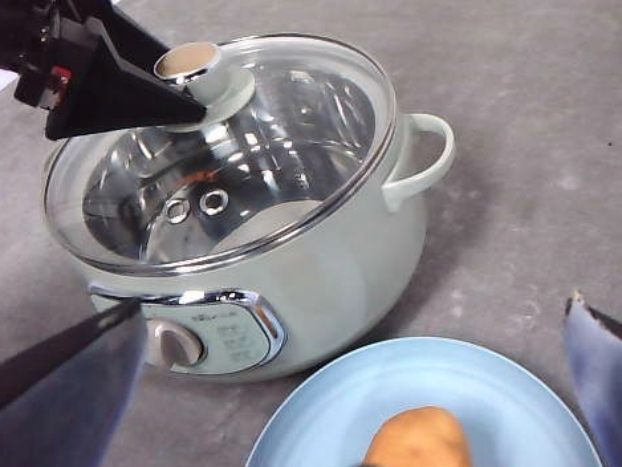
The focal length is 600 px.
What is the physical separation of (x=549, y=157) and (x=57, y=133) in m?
0.378

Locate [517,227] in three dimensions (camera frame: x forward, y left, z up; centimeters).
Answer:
(45.8, -16.2, 0.4)

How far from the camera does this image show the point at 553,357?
14.93 inches

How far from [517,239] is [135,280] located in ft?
0.909

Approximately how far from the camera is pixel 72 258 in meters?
0.375

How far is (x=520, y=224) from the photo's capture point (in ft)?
1.504

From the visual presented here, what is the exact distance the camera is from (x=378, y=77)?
1.296 ft

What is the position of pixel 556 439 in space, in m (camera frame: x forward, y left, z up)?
(0.077, -0.032, -0.027)

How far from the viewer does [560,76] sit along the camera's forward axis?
565mm

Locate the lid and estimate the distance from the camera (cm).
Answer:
(300, 129), 48.7 cm

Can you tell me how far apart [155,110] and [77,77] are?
49 mm

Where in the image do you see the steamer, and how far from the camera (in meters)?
(346,266), 0.358 meters

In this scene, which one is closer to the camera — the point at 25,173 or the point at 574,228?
the point at 574,228

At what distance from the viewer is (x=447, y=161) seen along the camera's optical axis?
353 millimetres

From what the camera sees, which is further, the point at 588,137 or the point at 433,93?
the point at 433,93

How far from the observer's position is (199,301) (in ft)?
1.122

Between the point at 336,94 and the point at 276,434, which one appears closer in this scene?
the point at 276,434

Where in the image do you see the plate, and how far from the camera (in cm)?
(305, 447), 37.8 cm

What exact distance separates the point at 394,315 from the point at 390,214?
0.098 metres

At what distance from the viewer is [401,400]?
0.384 meters
